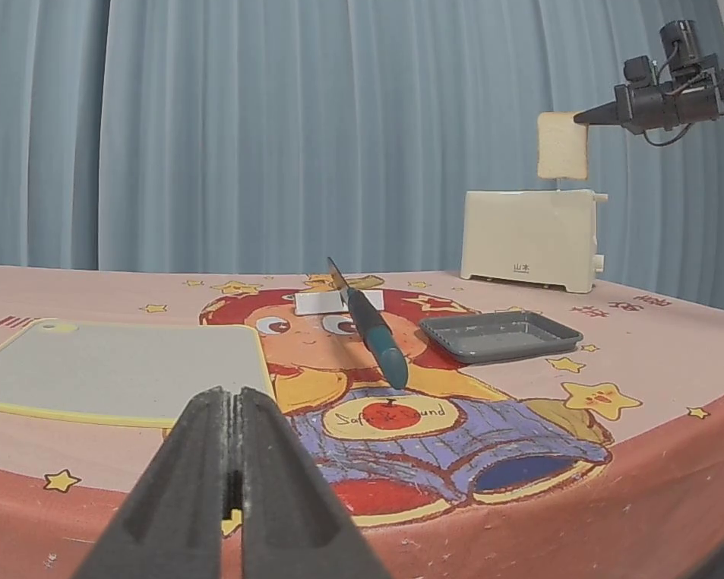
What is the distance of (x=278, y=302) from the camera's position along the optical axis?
56.2cm

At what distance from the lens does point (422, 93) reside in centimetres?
124.3

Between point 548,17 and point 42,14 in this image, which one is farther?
point 548,17

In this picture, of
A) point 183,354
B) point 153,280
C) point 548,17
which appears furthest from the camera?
point 548,17

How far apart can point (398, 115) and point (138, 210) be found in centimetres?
90.1

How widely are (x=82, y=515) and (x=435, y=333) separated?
35.5 centimetres

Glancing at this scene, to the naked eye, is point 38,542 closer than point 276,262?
Yes

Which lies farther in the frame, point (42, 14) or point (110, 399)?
point (42, 14)

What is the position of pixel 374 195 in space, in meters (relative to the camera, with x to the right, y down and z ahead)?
(0.048, -0.293, 1.271)

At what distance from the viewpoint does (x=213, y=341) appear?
38.5 centimetres

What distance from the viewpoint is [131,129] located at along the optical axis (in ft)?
3.24

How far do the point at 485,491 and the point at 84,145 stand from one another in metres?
1.26

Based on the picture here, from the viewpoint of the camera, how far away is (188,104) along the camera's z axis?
1.04 meters

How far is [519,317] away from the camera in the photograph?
0.50 m

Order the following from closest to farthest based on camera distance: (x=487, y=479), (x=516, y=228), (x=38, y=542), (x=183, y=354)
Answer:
(x=38, y=542)
(x=487, y=479)
(x=183, y=354)
(x=516, y=228)

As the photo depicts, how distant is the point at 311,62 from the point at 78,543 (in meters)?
1.28

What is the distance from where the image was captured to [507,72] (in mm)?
1345

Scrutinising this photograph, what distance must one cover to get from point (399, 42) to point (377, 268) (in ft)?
2.48

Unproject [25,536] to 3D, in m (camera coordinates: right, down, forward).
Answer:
(-0.149, 0.138, 0.140)

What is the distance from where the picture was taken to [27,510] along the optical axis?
142 mm

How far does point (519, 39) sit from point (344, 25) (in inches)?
27.40

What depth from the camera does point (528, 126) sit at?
1414 millimetres

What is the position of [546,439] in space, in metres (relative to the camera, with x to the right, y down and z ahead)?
(0.126, 0.101, 0.269)
